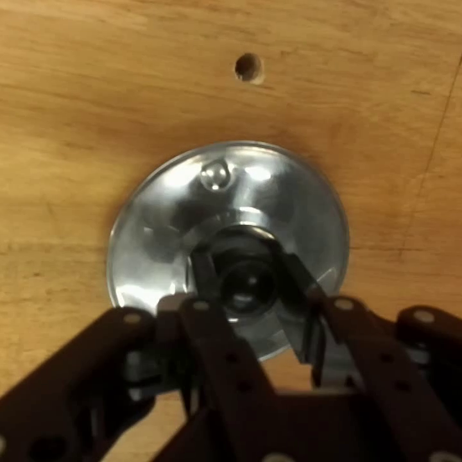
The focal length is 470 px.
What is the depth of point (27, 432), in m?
0.083
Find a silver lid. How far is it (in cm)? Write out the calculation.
Pixel: (237, 183)
Edge pixels: (110, 236), (342, 210)
Apparent span = sqrt((342 - 110)**2 + (236 - 210)**2) = 233 px
Actual span ~ 8.9 cm
Depth = focal length * actual span / apparent span = 470 * 8.9 / 233 = 18.0 cm
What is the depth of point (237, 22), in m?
0.160
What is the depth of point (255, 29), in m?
0.161
